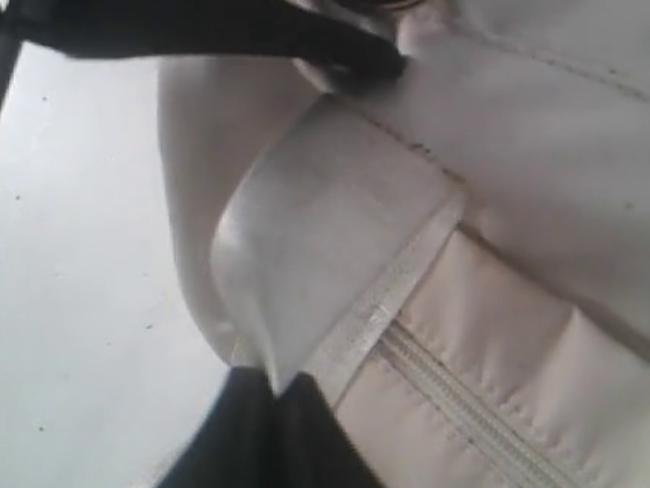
Operator: How far back from the lens is pixel (44, 123)? A rough figure will do. Reply in plain English.
Robot: It's roughly 367 millimetres from the lens.
Operator: Looking at this photo, would you say pixel (121, 218) is nearer to the camera than pixel (218, 455)?
Robot: No.
Operator: Can you tell me which is farther away, pixel (311, 426) or pixel (153, 208)? Reply in plain English.
Robot: Pixel (153, 208) is more distant.
Operator: Estimate, in the real 3D scene, the distance from pixel (44, 123) to pixel (218, 455). A rough figure will do. Reply in plain English.
Robot: Just about 319 millimetres.
Operator: Please tell me the depth of pixel (47, 241) as seen from the camera. A rough figure will do. Reply in plain English.
Robot: About 341 millimetres from the camera.
Operator: From the camera, how far is pixel (82, 146)? A rough figure will do. Reply in plain English.
Robot: Maybe 354 millimetres.
